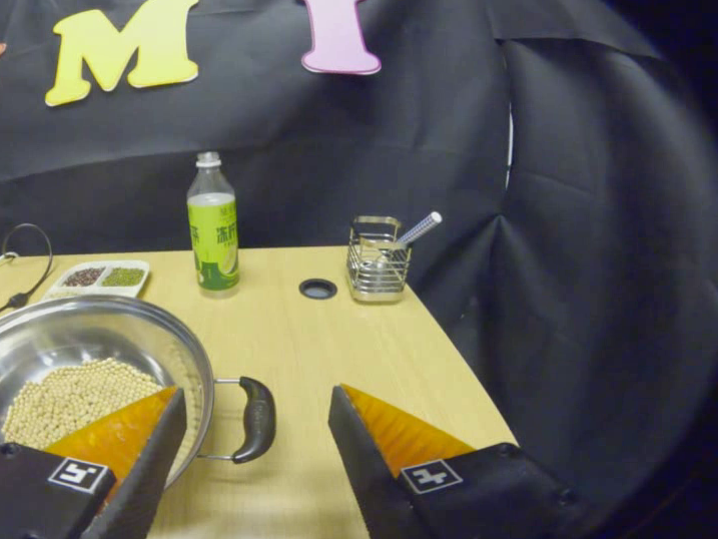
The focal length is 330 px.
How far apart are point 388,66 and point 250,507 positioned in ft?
2.700

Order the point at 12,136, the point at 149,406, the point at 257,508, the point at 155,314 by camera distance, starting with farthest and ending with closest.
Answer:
1. the point at 12,136
2. the point at 155,314
3. the point at 257,508
4. the point at 149,406

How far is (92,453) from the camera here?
0.060 meters

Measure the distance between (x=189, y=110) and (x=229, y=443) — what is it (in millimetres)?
647

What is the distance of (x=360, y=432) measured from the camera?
10.7cm

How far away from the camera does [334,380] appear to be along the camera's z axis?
1.026 ft

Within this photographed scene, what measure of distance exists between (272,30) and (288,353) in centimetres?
67.9

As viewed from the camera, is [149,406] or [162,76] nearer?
[149,406]

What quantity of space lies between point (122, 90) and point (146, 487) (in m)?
0.739

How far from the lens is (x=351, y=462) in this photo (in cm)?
10.6

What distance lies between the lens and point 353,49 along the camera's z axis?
1.768 feet

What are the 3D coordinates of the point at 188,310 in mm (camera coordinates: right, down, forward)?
(-220, 62, 376)

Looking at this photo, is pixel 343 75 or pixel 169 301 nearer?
pixel 169 301

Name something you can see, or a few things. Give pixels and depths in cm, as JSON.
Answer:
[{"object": "pot", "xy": [43, 341], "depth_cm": 21.0}]

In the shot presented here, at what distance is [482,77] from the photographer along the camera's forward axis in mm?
625

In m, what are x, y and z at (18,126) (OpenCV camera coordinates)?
(-0.704, -0.384, 0.333)

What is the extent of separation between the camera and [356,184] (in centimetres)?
69.3

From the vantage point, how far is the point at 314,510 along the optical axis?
0.585ft
